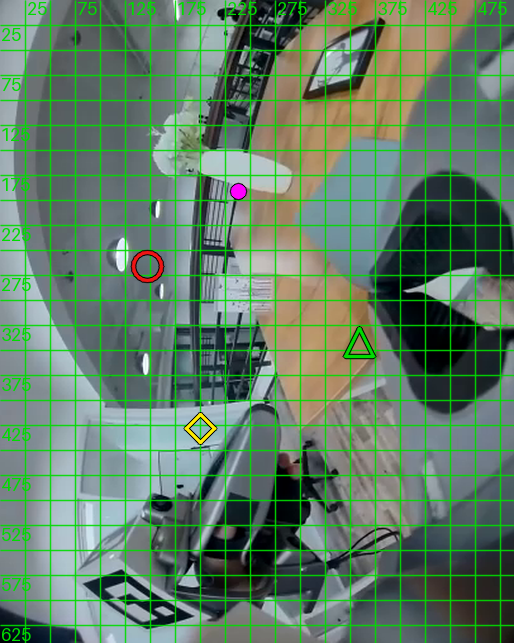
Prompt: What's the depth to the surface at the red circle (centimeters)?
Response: 555

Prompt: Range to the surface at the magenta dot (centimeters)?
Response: 87

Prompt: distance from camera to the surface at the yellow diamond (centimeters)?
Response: 257

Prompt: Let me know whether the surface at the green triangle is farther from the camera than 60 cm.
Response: No.

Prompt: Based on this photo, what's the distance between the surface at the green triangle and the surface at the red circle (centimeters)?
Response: 667

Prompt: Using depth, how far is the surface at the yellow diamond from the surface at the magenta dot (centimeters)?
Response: 286

